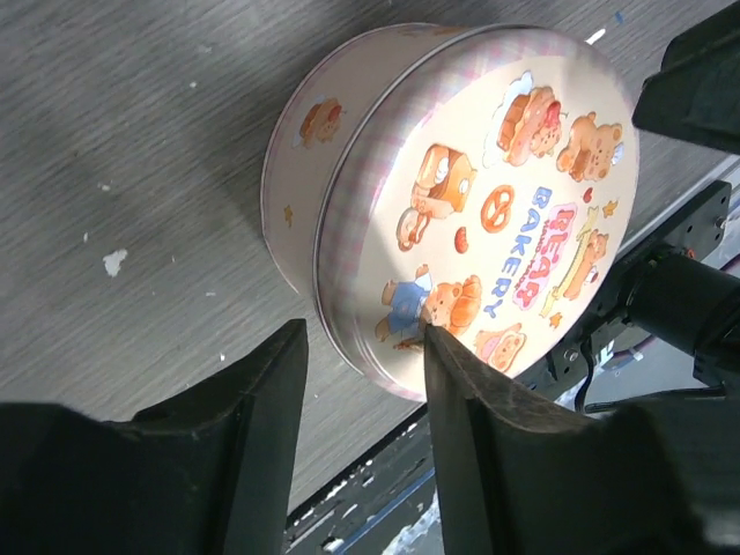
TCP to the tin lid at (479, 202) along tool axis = 2.4 cm.
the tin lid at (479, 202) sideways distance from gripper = Right: 3.5 cm.
